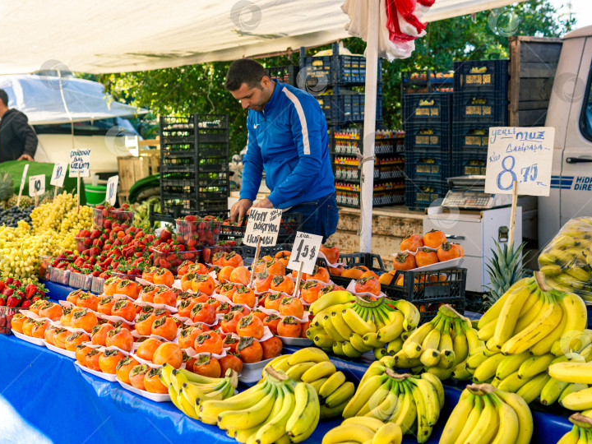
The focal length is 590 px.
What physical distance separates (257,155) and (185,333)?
224 cm

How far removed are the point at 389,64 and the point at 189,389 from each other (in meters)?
9.59

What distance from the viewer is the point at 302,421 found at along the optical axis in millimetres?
1560

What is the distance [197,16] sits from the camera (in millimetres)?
5568

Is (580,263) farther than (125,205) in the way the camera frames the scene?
No

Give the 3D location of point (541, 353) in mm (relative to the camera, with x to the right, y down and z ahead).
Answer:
(663, 354, 1581)

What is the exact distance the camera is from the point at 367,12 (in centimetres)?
404

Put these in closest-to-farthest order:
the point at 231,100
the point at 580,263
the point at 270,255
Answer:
the point at 580,263
the point at 270,255
the point at 231,100

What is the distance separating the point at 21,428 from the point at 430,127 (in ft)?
15.2

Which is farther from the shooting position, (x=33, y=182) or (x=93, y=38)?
(x=93, y=38)

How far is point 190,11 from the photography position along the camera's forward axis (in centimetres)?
538

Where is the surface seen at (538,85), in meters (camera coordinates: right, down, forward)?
(2.29, -1.28, 5.52)

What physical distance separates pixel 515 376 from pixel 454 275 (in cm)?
108

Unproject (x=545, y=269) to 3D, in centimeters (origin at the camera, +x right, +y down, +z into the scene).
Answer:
(95, 18, 223)

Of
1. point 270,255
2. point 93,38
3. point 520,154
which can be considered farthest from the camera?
point 93,38

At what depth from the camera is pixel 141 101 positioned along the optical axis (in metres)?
11.8

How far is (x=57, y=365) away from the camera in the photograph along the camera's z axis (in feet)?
8.32

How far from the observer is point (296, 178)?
144 inches

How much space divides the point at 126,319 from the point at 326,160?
192 centimetres

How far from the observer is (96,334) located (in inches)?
94.9

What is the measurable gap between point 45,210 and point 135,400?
324cm

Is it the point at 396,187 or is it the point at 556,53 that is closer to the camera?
the point at 556,53

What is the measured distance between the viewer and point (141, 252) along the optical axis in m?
3.52
